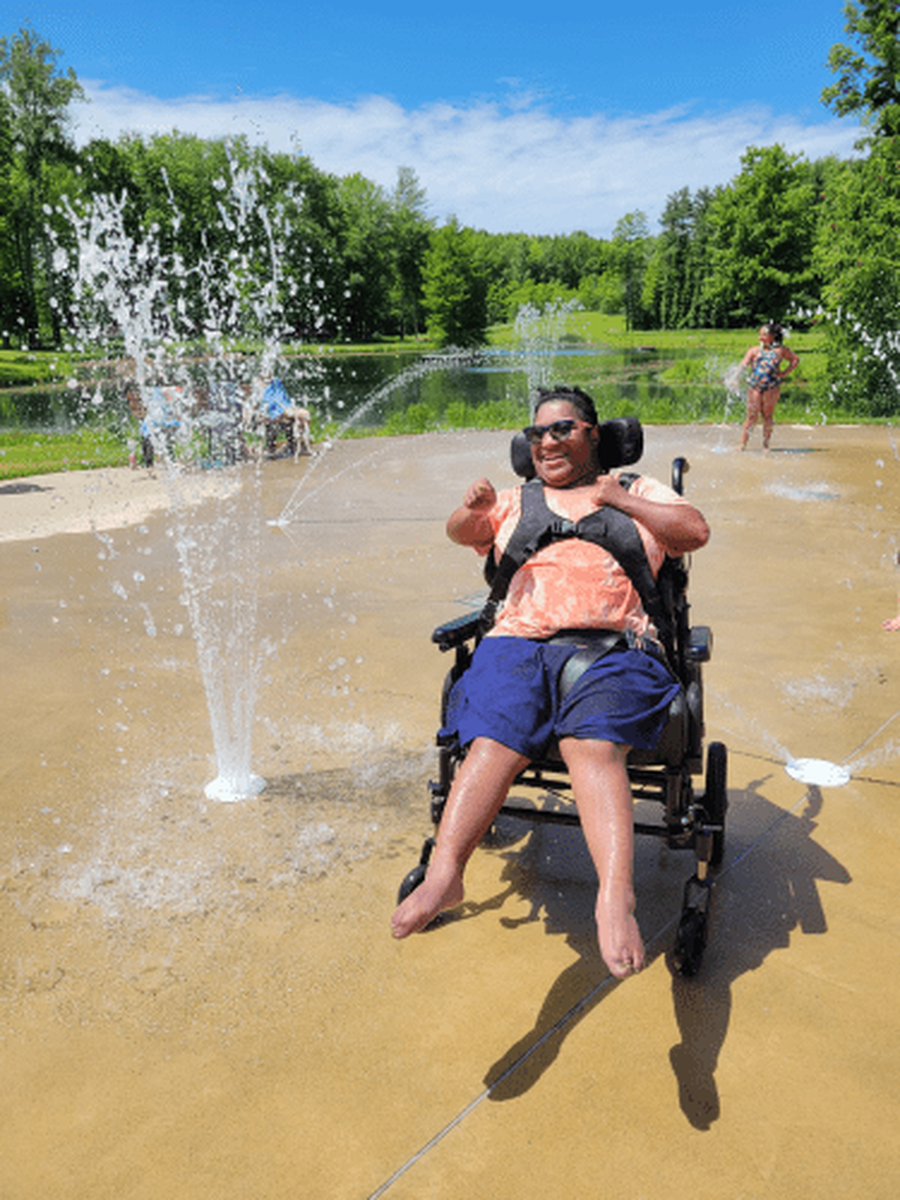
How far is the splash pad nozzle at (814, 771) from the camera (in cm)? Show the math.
Edge pixels: (785, 768), (849, 776)
Actual size: about 26.3 cm
Size in the image = sqrt((849 - 785)^2 + (776 - 768)^2) = 64 px
Focal length: about 890 px
Depth = focal length * actual size / size in the image = 890 * 26.3 / 64 = 365.7 cm
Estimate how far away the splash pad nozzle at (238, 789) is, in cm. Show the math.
Edge pixels: (204, 790), (265, 786)
Actual size: about 24.3 cm
Size in the image = sqrt((265 - 204)^2 + (790 - 786)^2) = 61 px
Depth = focal length * actual size / size in the image = 890 * 24.3 / 61 = 354.5 cm
